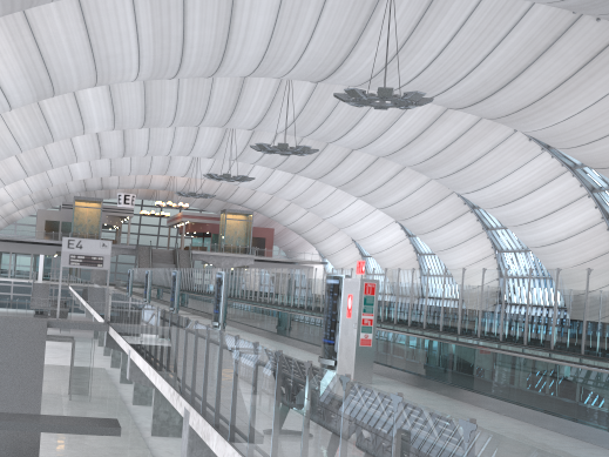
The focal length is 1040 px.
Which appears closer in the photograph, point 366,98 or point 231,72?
point 366,98

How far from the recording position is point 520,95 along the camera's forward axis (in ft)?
167

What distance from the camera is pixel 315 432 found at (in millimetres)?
7125

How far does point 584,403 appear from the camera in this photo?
13095 millimetres

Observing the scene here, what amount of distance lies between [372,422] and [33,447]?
82.8 feet

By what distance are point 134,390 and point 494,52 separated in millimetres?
23845

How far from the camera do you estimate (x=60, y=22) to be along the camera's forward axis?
42632 millimetres

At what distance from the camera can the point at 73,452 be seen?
3650 centimetres

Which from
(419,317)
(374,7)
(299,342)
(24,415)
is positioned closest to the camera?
(419,317)

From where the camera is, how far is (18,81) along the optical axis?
1778 inches

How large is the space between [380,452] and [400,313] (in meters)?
18.8

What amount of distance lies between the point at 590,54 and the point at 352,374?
3328 cm

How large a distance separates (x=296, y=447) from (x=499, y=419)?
732cm

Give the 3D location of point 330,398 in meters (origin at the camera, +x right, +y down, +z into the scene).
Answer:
(0.17, 1.12, 6.83)

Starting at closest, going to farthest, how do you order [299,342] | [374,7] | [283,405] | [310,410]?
[310,410]
[283,405]
[299,342]
[374,7]

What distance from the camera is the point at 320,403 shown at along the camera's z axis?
7.05 m

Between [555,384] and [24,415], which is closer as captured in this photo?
[555,384]

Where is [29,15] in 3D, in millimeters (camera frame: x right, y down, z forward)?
(-11128, -8629, 41719)

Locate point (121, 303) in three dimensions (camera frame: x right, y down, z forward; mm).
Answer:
(-4743, 1945, 26636)

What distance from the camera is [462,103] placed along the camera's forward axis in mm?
53574

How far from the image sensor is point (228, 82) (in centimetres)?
6285

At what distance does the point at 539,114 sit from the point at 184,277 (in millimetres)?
23074

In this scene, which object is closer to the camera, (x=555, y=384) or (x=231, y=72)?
(x=555, y=384)
